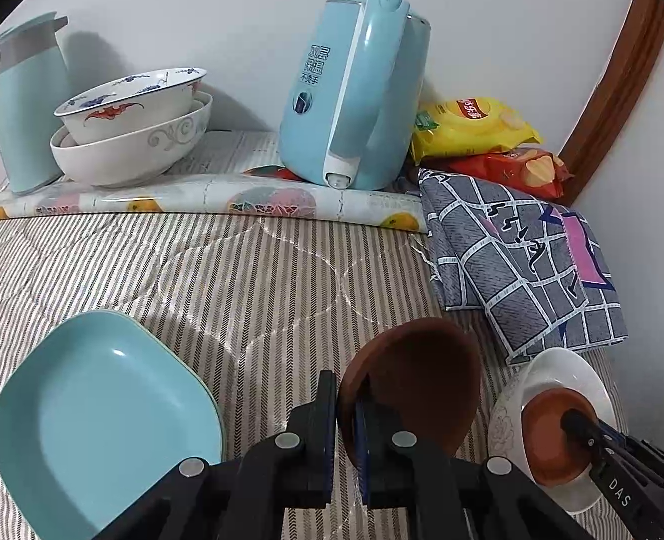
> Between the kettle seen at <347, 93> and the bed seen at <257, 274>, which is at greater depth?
The bed
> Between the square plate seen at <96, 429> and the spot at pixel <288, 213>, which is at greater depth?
The spot at pixel <288, 213>
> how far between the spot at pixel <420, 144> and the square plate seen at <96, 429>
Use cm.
About 39.9 centimeters
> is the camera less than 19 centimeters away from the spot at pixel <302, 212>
No
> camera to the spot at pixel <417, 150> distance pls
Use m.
About 0.333 meters
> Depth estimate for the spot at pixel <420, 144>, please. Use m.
About 0.330 meters
